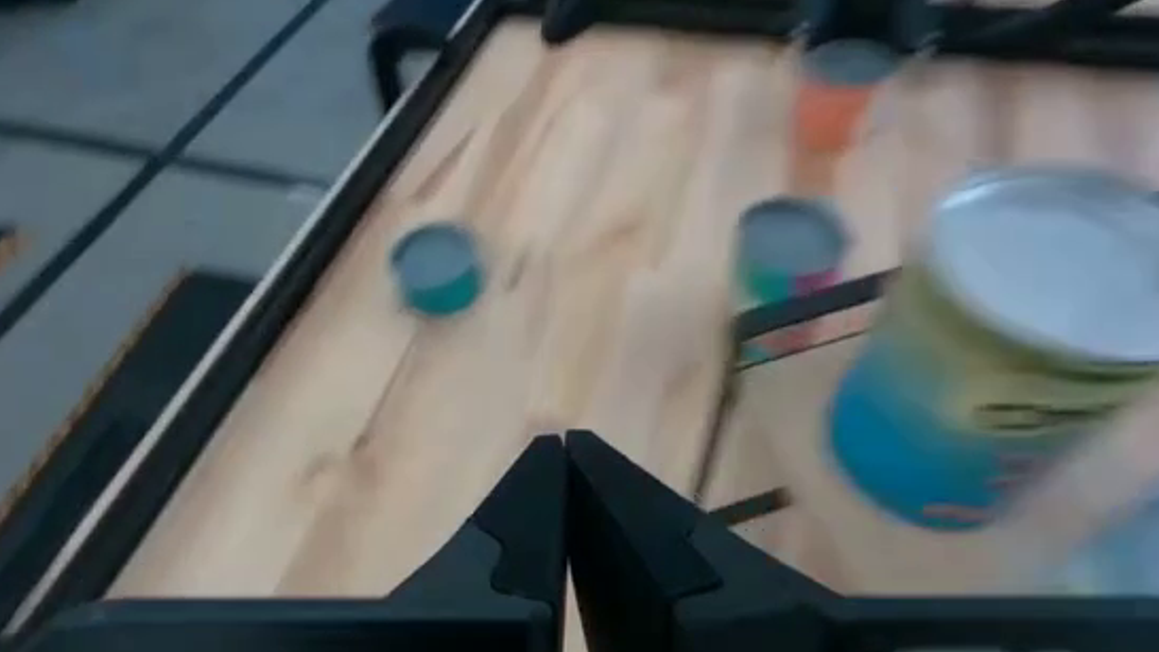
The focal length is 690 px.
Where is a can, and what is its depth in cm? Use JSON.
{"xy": [1015, 347], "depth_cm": 16.0}
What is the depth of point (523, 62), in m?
0.704
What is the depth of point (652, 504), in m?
0.078
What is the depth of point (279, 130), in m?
2.212
